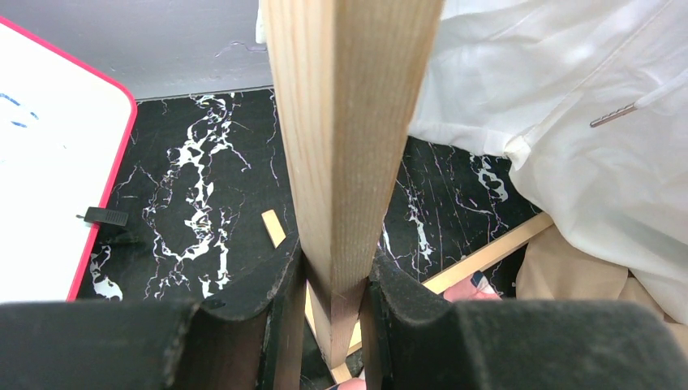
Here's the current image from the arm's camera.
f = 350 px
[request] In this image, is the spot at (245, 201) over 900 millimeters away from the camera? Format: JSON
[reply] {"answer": false}
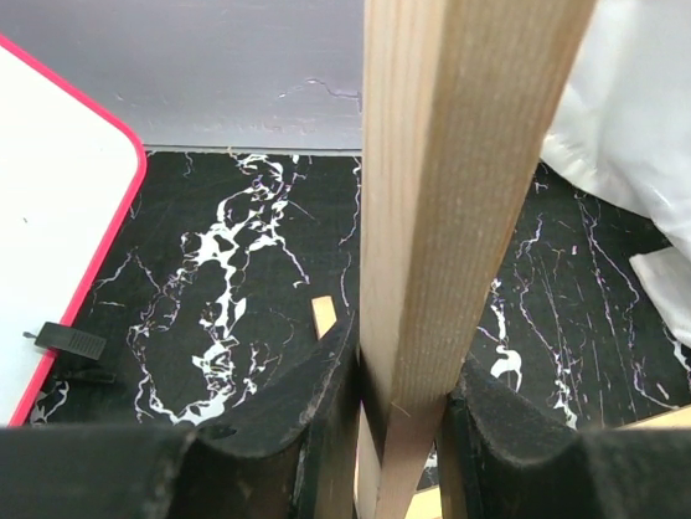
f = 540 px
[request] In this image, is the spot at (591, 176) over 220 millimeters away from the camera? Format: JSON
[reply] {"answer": true}
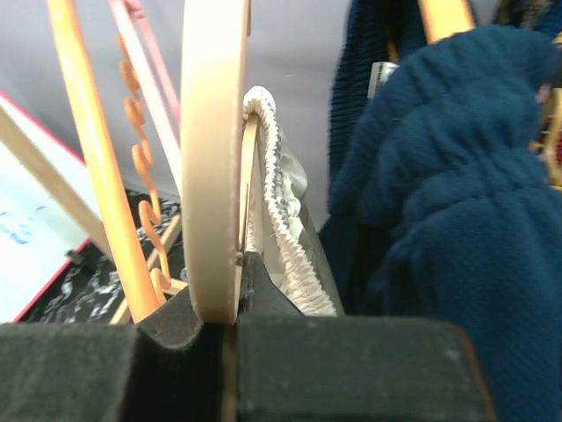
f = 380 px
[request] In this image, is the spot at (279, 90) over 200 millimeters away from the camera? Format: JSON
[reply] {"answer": true}
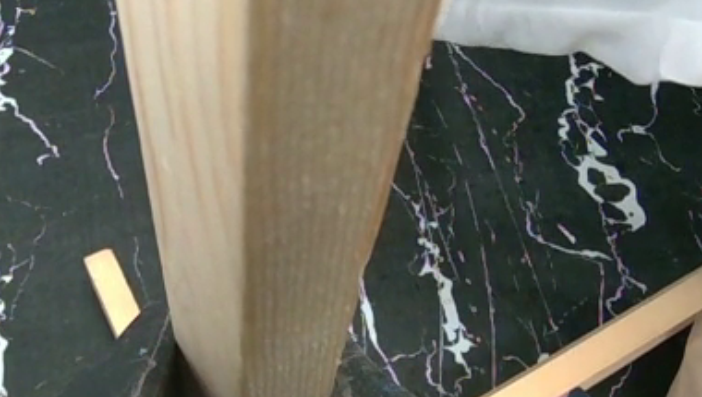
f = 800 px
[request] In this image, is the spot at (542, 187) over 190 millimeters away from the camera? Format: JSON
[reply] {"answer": true}
